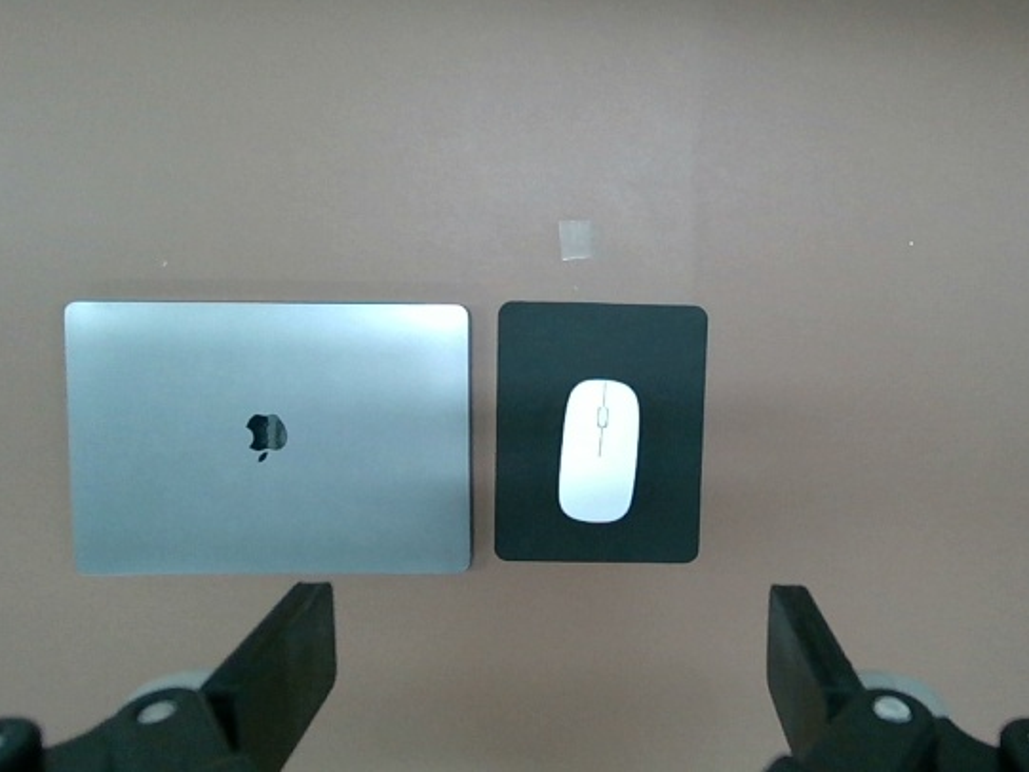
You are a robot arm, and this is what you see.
How wide is the mouse at column 600, row 447 where the fingers would close on it?
[A] 27 mm
[B] 281 mm
[C] 60 mm
[D] 130 mm
C
Actual length of the mouse at column 600, row 447, please.
[A] 115 mm
[B] 54 mm
A
Camera-to-mouse at column 600, row 447 range?
[A] 997 mm
[B] 579 mm
[C] 195 mm
[D] 336 mm
B
